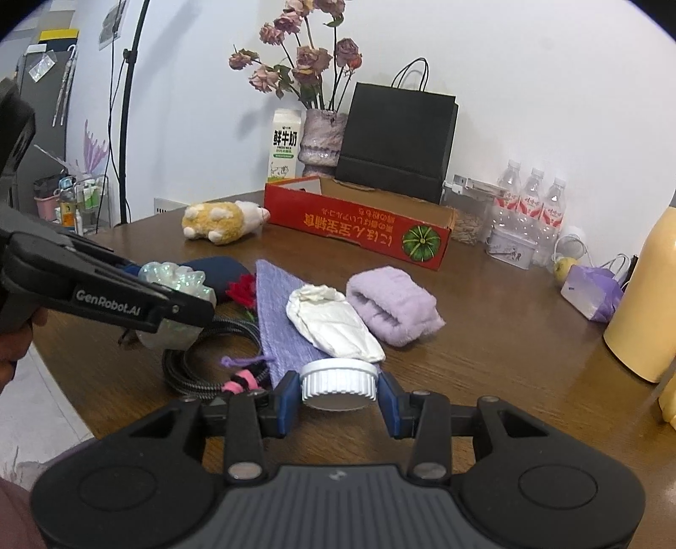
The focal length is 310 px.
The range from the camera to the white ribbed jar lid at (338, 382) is 13.2 cm.
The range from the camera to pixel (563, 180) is 57.5 cm.
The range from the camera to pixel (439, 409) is 8.5 cm.
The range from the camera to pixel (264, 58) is 77.6 cm.
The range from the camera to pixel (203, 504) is 4.3 cm.
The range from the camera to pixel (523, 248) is 58.7 cm.
